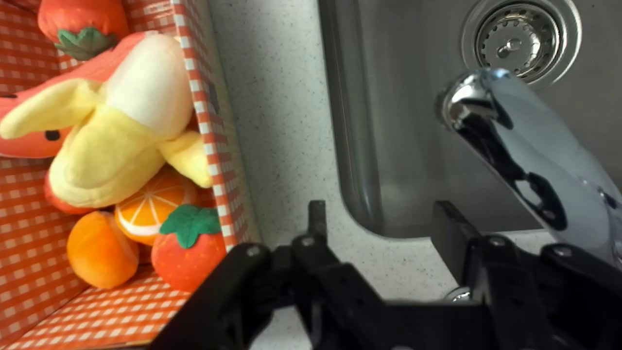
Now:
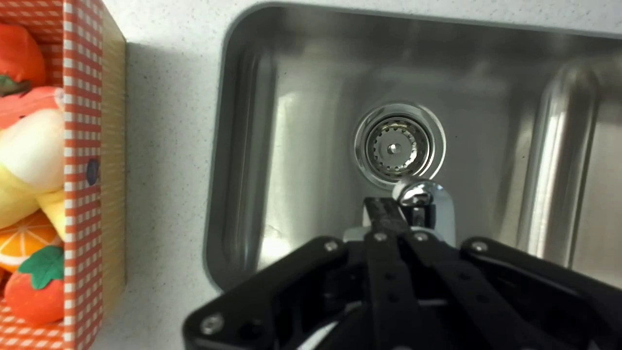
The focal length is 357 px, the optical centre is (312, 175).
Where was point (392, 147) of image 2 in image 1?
[507, 45]
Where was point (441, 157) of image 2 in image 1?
[576, 40]
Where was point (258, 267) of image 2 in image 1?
[385, 214]
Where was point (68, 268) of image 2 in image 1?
[221, 205]
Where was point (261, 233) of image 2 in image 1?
[378, 175]
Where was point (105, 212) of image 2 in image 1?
[232, 153]
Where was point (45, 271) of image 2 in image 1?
[189, 228]
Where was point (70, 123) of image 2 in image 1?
[185, 25]
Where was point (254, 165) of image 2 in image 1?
[353, 104]
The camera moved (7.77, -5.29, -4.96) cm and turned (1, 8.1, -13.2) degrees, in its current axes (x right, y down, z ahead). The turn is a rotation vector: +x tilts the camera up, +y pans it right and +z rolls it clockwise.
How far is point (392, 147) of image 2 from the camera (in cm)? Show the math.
In image 1: (507, 45)
Lens distortion: small
Without the rotation = (507, 45) rotated by (-1, -8.1, 13.2) degrees = (467, 99)
Disparity in x = 467 - 392 = 75 px
Pixels from centre = 467 - 312 = 155 px
Depth = (focal length × move right - pixels from centre × move ahead) / disparity = (357 × 7.77 - 155 × (-4.96)) / 75 = (2773.89 - (-768.8)) / 75 = 3542.69 / 75 = 47.2 cm
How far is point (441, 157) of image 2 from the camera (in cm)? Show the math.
In image 1: (576, 40)
Lens distortion: small
Without the rotation = (576, 40) rotated by (-1, -8.1, 13.2) degrees = (524, 111)
Disparity in x = 524 - 441 = 83 px
Pixels from centre = 524 - 312 = 212 px
Depth = (focal length × move right - pixels from centre × move ahead) / disparity = (357 × 7.77 - 212 × (-4.96)) / 83 = (2773.89 - (-1051.52)) / 83 = 3825.41 / 83 = 46.1 cm
